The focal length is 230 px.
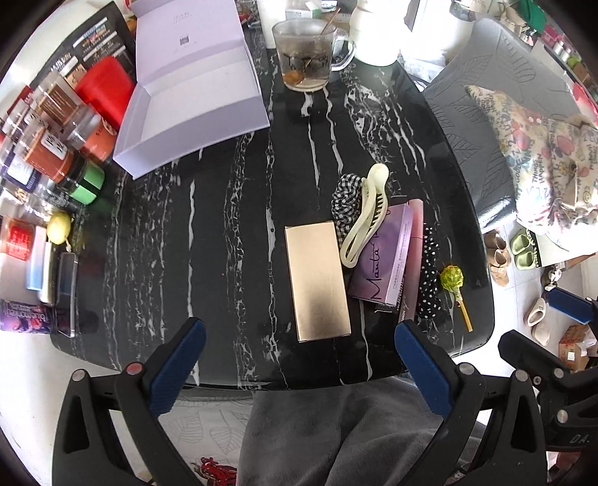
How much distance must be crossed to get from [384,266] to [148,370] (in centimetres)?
18.1

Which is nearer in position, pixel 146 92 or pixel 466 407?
pixel 466 407

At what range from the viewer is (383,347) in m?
0.210

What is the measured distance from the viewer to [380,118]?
0.898 feet

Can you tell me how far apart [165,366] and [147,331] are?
213 mm

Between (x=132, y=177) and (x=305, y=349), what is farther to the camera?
(x=132, y=177)

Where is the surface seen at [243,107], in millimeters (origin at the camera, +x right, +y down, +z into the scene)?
(-66, -177, 232)

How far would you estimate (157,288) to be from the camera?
234 mm

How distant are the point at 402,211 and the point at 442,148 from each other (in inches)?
7.20

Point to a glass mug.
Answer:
(307, 56)

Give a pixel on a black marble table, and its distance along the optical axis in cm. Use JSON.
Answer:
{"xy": [232, 209], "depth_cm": 25.1}

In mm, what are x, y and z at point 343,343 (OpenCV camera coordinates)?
(45, 90, 213)

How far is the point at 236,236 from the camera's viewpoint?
0.243 metres

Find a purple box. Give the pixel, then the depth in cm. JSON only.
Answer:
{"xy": [385, 261], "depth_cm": 18.7}

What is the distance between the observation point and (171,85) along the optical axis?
1.033ft

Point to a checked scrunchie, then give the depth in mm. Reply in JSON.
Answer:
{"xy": [345, 202], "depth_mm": 213}

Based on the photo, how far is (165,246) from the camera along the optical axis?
0.246 meters

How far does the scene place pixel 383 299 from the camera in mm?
175

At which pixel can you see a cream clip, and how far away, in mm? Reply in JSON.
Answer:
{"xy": [364, 217], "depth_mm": 198}

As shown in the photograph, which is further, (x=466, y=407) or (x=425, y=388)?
(x=425, y=388)

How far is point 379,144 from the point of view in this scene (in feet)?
0.861

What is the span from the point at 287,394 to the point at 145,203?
30.3 centimetres

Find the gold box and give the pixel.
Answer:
(318, 279)
